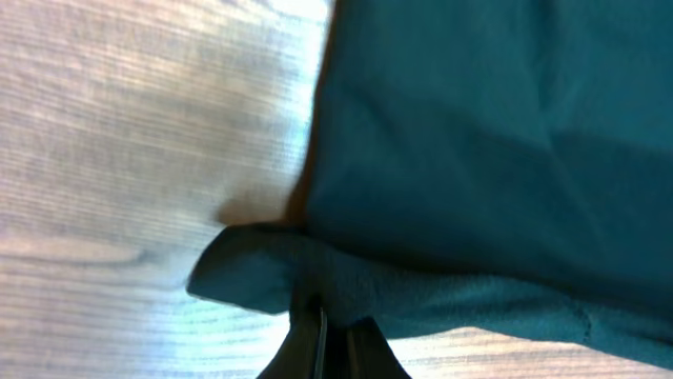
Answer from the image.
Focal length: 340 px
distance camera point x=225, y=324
It's about 21.7 cm away.
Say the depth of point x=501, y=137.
Its depth is about 22.2 cm.
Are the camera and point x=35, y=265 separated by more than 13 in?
No
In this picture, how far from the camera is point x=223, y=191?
It's about 20.0 cm away.
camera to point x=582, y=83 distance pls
Looks like 22.0 cm.
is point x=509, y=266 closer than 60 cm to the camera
Yes
